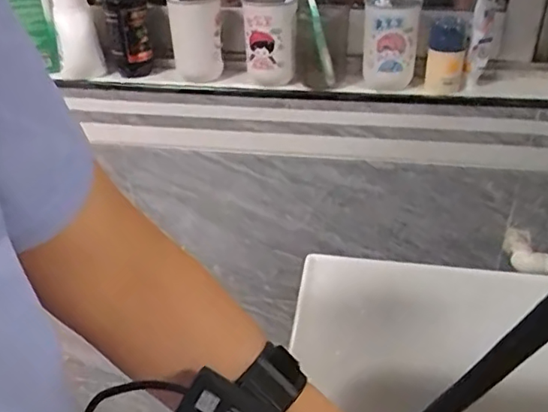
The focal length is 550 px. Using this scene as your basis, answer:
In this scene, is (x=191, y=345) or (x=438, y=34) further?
(x=438, y=34)

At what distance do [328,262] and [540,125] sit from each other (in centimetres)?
38.1

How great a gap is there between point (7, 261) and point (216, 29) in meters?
0.607

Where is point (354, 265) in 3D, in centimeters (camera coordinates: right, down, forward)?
(10.8, 8.0, 74.0)

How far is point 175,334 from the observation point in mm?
345

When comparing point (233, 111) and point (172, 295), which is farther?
point (233, 111)

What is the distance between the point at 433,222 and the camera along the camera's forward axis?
909mm

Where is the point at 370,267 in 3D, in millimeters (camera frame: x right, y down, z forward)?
(128, 81, 734)

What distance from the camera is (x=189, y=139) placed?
0.891 metres

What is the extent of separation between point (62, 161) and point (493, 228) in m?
0.770

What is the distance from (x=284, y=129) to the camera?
2.833 feet

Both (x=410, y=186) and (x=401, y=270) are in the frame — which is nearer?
(x=401, y=270)

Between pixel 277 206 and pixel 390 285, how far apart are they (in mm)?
286

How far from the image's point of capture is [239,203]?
36.27 inches

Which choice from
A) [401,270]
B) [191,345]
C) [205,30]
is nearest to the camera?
[191,345]

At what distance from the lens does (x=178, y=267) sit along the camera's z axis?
362 millimetres

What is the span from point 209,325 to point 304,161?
0.539 m

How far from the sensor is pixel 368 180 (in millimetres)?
891

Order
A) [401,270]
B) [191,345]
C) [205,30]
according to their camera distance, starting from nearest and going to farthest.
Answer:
[191,345] → [401,270] → [205,30]

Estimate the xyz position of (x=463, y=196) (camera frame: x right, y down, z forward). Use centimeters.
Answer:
(30.1, -1.5, 87.4)

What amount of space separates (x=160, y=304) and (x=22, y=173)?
124 millimetres

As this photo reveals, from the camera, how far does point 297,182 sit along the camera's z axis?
897mm

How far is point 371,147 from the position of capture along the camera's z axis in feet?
2.814
